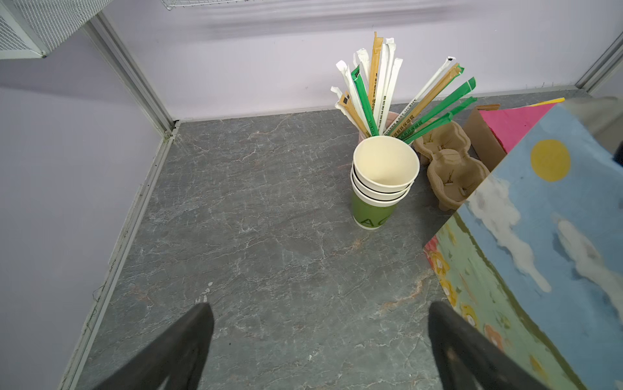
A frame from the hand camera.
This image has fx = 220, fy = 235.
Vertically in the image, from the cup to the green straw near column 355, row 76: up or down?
Up.
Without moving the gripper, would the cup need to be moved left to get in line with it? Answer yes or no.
Yes.
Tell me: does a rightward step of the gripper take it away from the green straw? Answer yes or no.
No.
